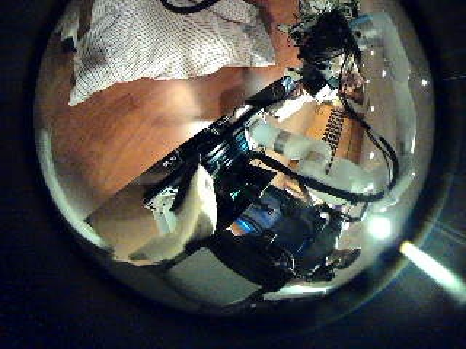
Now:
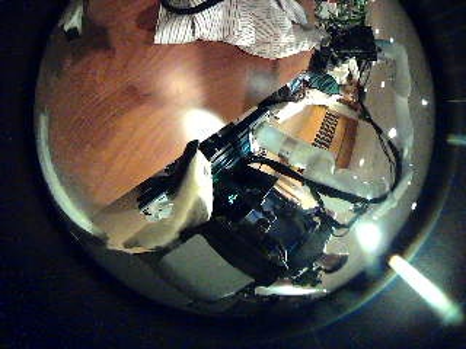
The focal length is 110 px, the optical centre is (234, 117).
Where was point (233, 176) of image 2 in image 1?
[233, 174]
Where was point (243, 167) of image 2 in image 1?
[243, 165]
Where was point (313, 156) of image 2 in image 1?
[305, 149]
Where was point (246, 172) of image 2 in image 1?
[246, 169]
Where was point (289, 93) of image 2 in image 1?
[285, 92]
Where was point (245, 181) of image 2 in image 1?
[245, 178]
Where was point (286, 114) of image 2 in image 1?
[286, 112]
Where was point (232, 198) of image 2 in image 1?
[233, 195]
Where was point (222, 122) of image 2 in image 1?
[211, 119]
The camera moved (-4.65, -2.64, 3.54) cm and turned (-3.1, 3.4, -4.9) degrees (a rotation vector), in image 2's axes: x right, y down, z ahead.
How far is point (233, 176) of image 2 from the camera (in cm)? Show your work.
Match in image 1: (233, 174)
Lens distortion: too large to triangulate
Depth ≈ 46.6 cm
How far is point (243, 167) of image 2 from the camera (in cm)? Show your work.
Match in image 1: (243, 165)
Lens distortion: small
Without the rotation = (243, 165) rotated by (3.1, -3.4, 4.9) degrees = (233, 158)
Shift in x = 233 - 243 = -10 px
Pixels from centre = 233 - 234 = -1 px
Depth = (focal length · move right - pixels from centre · move ahead) / shift = (110 · (-4.65) - (-1) · 3.54) / (-10) = (-511.5 - (-3.54)) / (-10) = -507.96 / (-10) = 50.8 cm
